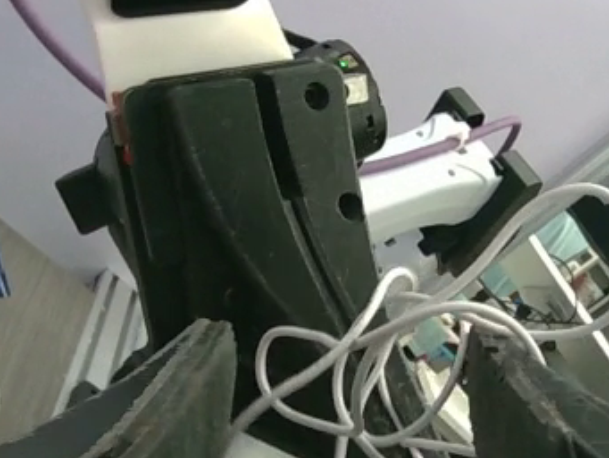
Which is the closer of the two, the spot at pixel (561, 449) or the spot at pixel (179, 59)? Use a full sentence. In the depth comparison of the spot at pixel (561, 449) and the spot at pixel (179, 59), the closer one is the spot at pixel (561, 449).
For the spot at pixel (202, 34) and the spot at pixel (467, 229), which is farther from the camera? Use a full sentence. Comparing how far the spot at pixel (202, 34) and the spot at pixel (467, 229) are from the camera, the farther is the spot at pixel (467, 229).
Which is farther from the spot the photo was taken from, the spot at pixel (379, 410) or the spot at pixel (120, 328)? Use a full sentence. Comparing the spot at pixel (379, 410) with the spot at pixel (120, 328), the object at greater depth is the spot at pixel (120, 328).
Estimate the camera's range to the spot at pixel (425, 229). Use a full sentence. Relative to the camera, the spot at pixel (425, 229) sits at a depth of 484 mm.
Distance between the spot at pixel (467, 229) and the spot at pixel (425, 229) please
Use a full sentence. distance from the spot at pixel (467, 229) to the spot at pixel (425, 229) is roughly 30 mm
Not the pixel distance, the real one: how far is the spot at pixel (379, 410) from the spot at pixel (202, 34)? Use a full sentence. Measured point to point, the spot at pixel (379, 410) and the spot at pixel (202, 34) are 115 mm apart.
